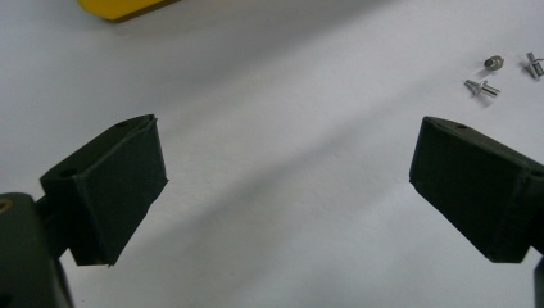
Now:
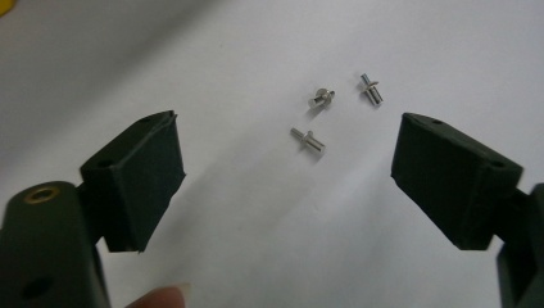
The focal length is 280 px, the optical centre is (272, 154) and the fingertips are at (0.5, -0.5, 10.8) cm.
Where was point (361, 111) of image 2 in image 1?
[522, 81]
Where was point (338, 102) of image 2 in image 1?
[503, 70]
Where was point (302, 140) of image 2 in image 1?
[477, 88]
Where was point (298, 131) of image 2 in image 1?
[473, 82]
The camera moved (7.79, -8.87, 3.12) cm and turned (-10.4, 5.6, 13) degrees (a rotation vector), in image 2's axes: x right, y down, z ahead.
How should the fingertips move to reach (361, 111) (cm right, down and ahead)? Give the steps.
Same point in image 1: (522, 81)
Lens distortion: small
Corrected for the turn = (522, 81) rotated by (10.4, -5.6, -13) degrees = (467, -21)
Disparity in y = -21 − 111 = -132 px
Pixels from centre = -21 − 154 = -175 px
Depth = (focal length × move down − pixels from centre × move ahead) ÷ disparity = (280 × (-8.87) − (-175) × 3.12) ÷ (-132) = (-2483.6 − (-546)) ÷ (-132) = -1937.6 ÷ (-132) = 14.7 cm
Right of the camera = (x − centre x) × depth ÷ focal length = (361 − 272) × 14.7 ÷ 280 = 4.7 cm
Down from the camera = (y − centre y) × depth ÷ focal length = (111 − 154) × 14.7 ÷ 280 = -2.3 cm
Offset = (right, down, depth) − fingertips = (4.7, -2.3, 14.7) − (0.5, -0.5, 10.8) = (4.2, -1.8, 3.9) cm
Between the fingers? no
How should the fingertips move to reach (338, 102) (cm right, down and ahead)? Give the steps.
Same point in image 1: (503, 70)
Lens distortion: small
Corrected for the turn = (503, 70) rotated by (10.4, -5.6, -13) degrees = (448, -30)
Disparity in y = -30 − 102 = -132 px
Pixels from centre = -30 − 154 = -184 px
Depth = (focal length × move down − pixels from centre × move ahead) ÷ disparity = (280 × (-8.87) − (-184) × 3.12) ÷ (-132) = (-2483.6 − (-574.08)) ÷ (-132) = -1909.52 ÷ (-132) = 14.5 cm
Right of the camera = (x − centre x) × depth ÷ focal length = (338 − 272) × 14.5 ÷ 280 = 3.4 cm
Down from the camera = (y − centre y) × depth ÷ focal length = (102 − 154) × 14.5 ÷ 280 = -2.7 cm
Offset = (right, down, depth) − fingertips = (3.4, -2.7, 14.5) − (0.5, -0.5, 10.8) = (2.9, -2.2, 3.7) cm
Between the fingers? no
